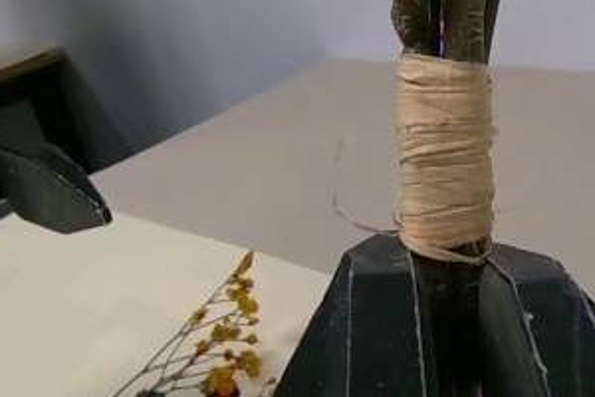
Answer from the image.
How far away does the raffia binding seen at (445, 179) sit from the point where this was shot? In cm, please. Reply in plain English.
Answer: From the viewpoint of this photo, the raffia binding seen at (445, 179) is 8.9 centimeters away.
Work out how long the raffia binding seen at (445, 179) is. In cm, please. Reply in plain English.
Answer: The true length of the raffia binding seen at (445, 179), not its pixel size, is 2.3 centimeters.
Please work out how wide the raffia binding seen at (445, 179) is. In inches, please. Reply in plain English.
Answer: The raffia binding seen at (445, 179) is approximately 0.4 inches in width.
